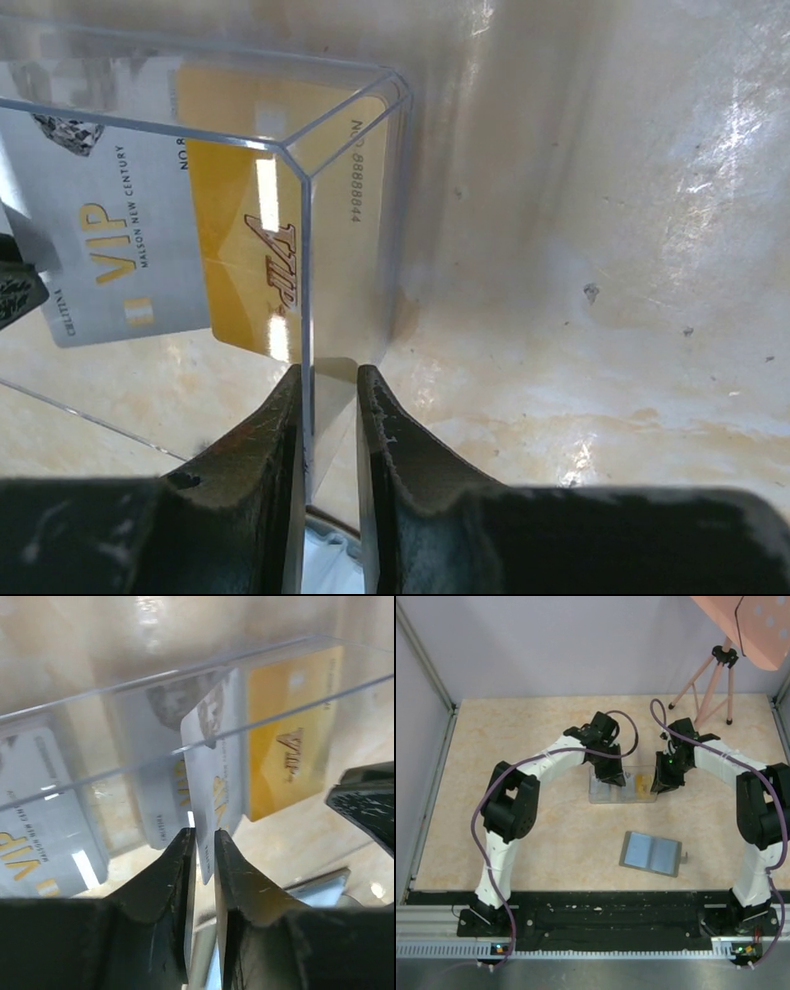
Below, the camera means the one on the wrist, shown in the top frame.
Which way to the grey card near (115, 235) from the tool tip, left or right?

Left.

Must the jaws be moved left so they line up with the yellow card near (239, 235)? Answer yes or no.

Yes.

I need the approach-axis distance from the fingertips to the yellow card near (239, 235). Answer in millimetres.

Around 30 millimetres.

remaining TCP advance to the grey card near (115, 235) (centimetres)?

Around 3.3 centimetres.

